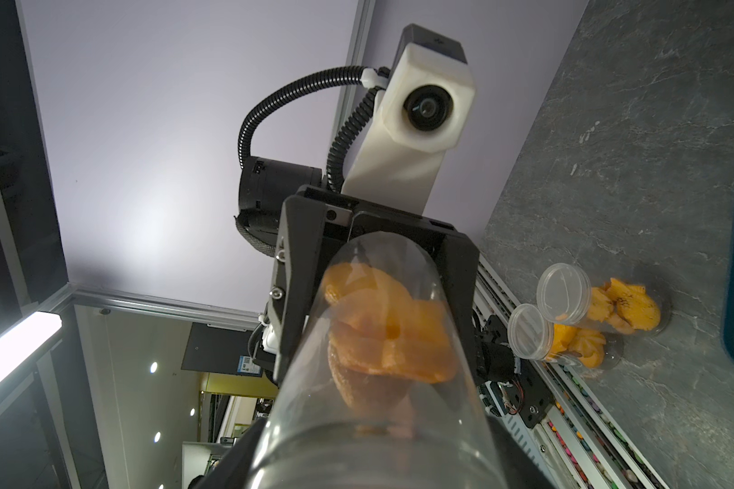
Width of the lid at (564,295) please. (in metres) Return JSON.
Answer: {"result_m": 0.057}
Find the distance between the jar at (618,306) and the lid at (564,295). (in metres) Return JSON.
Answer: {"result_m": 0.086}
